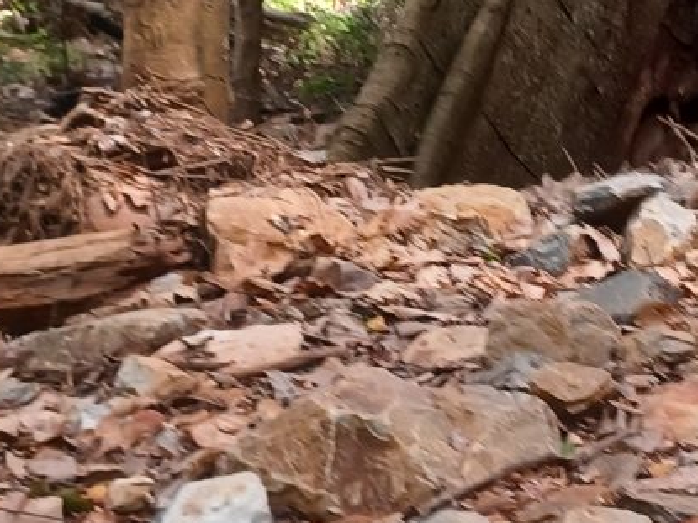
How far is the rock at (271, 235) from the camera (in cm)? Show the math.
Edge pixels: (209, 248), (355, 220)
Physical size ≈ 37.3 cm
Apparent size = √((355 − 209)² + (248 − 220)²) = 149 px
Focal length ≈ 1680 px
Distance from the camera = focal length × physical size ÷ apparent size = 1680 × 37.3 ÷ 149 = 420.6 cm
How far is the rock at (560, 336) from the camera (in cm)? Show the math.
Edge pixels: (486, 331), (619, 332)
Physical size ≈ 28.7 cm
Apparent size = √((619 − 486)² + (332 − 331)²) = 133 px
Distance from the camera = focal length × physical size ÷ apparent size = 1680 × 28.7 ÷ 133 = 362.5 cm
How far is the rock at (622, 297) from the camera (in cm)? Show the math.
Edge pixels: (577, 293), (679, 296)
Physical size ≈ 24.1 cm
Apparent size = √((679 − 577)² + (296 − 293)²) = 102 px
Distance from the camera = focal length × physical size ÷ apparent size = 1680 × 24.1 ÷ 102 = 396.9 cm
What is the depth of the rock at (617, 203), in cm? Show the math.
Edge pixels: (570, 213), (663, 187)
Physical size ≈ 26.3 cm
Apparent size = √((663 − 570)² + (213 − 187)²) = 97 px
Distance from the camera = focal length × physical size ÷ apparent size = 1680 × 26.3 ÷ 97 = 455.5 cm
